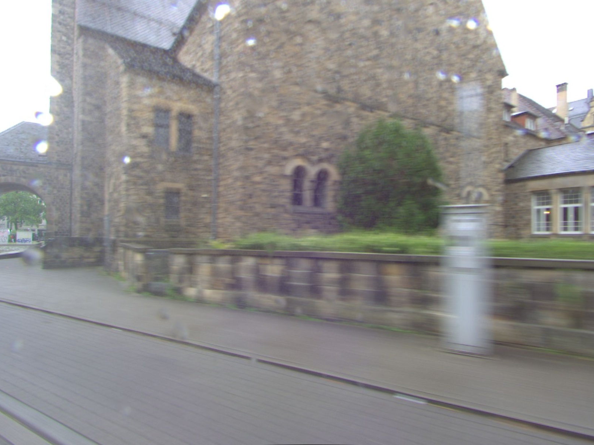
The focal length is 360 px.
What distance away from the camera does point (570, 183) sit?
798 inches

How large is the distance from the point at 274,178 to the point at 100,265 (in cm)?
852

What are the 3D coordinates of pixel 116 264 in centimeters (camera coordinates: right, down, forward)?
(-608, 137, 1248)

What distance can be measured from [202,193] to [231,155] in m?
1.94

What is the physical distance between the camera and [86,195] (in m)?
17.5

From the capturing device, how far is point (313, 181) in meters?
13.5

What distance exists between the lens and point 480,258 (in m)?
4.27

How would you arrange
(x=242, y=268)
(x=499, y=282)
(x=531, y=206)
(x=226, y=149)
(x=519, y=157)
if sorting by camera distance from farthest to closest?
(x=519, y=157)
(x=531, y=206)
(x=226, y=149)
(x=242, y=268)
(x=499, y=282)

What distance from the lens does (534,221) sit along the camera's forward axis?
2207cm

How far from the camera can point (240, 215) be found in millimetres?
12064

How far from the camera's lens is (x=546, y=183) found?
21245 mm

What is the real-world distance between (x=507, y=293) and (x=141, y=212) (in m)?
11.4

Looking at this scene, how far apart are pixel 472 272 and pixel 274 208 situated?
8.85 meters

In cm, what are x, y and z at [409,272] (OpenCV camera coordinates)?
(166, 71, 531)

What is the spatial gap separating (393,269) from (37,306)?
6903mm

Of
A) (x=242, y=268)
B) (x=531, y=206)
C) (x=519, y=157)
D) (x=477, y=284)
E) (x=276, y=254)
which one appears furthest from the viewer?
(x=519, y=157)

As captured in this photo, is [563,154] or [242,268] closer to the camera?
[242,268]

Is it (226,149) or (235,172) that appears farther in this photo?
(226,149)

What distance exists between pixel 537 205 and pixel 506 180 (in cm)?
233

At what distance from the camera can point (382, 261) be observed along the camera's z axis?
18.9 ft

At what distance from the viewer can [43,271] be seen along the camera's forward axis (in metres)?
13.2

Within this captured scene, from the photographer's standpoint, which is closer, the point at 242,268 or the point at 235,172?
the point at 242,268

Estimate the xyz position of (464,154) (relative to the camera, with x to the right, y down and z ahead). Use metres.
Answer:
(8.65, -3.35, 18.59)
